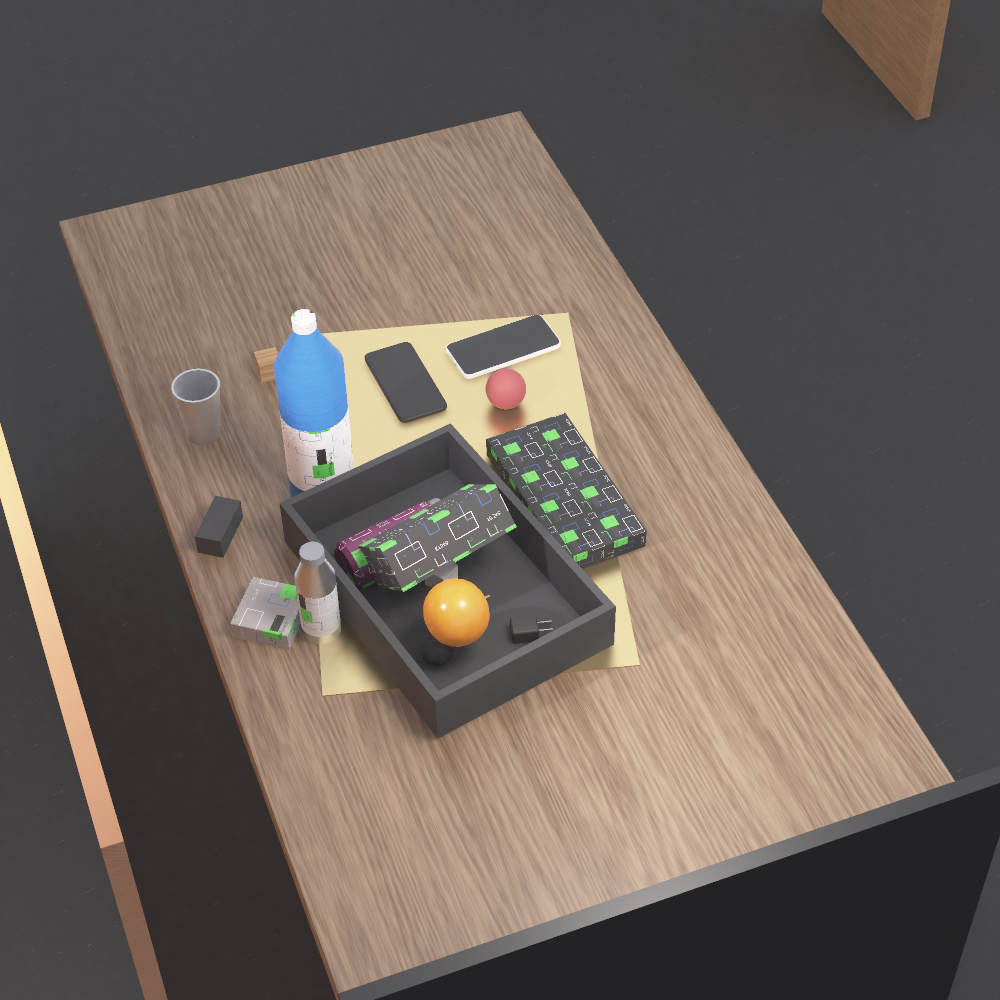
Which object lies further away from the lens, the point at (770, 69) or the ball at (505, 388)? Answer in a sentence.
The point at (770, 69) is the farther one.
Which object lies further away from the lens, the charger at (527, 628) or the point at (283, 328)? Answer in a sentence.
The point at (283, 328) is the farther one.
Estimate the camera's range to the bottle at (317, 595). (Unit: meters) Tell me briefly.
Maybe 2.40 m.
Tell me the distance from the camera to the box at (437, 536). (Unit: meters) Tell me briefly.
2.42 m from the camera.
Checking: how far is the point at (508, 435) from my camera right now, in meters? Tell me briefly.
Estimated at 2.67 m.
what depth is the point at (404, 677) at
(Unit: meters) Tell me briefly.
Approximately 2.39 m.
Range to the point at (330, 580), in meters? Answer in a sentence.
The camera is 2.40 m from the point at (330, 580).
